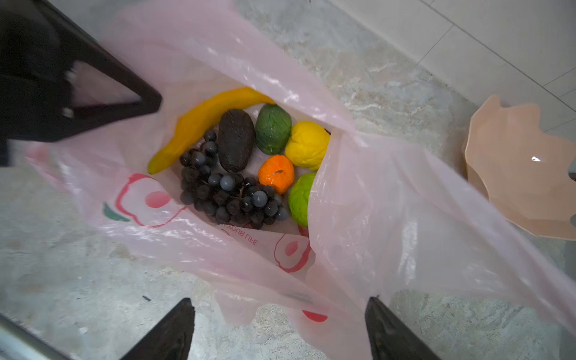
Query: Can you tell if the yellow fruit at pixel (307, 145) is to the left of your hand? True or false?
Result: False
Query: After a forward step of 10 cm, would the gripper's fingertips sit beyond the yellow fruit at pixel (307, 145)? True or false?
Result: False
Query: Based on this camera view, which vertical direction (down or up) increases the gripper's clearance from the mottled green fruit at pixel (274, 120)?
Result: Down
Query: Imagine sliding the mottled green fruit at pixel (274, 120) to where the yellow fruit at pixel (307, 145) is: how far left/right, up/down and forward/back does it go, by the camera's axes? In cm, please.
Result: Right 4.5 cm, down 3.4 cm, back 0.5 cm
